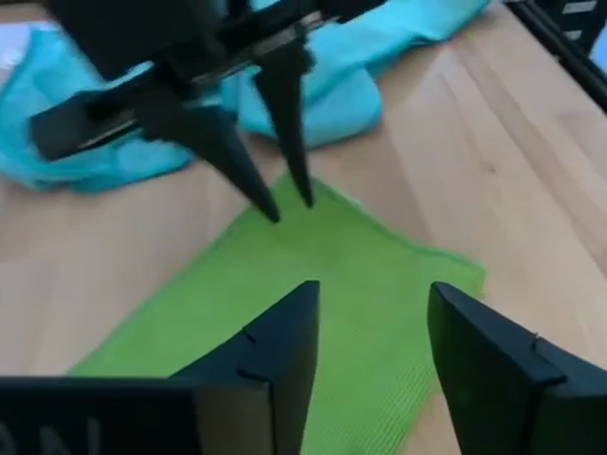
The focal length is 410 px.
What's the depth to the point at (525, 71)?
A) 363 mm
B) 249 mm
A)
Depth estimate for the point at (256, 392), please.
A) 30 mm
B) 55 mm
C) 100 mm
B)
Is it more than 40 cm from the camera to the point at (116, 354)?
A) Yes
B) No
B)
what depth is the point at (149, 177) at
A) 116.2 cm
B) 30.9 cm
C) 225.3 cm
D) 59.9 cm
B)
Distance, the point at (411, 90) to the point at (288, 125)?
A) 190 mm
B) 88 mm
A)
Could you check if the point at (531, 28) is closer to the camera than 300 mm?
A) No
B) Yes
A)
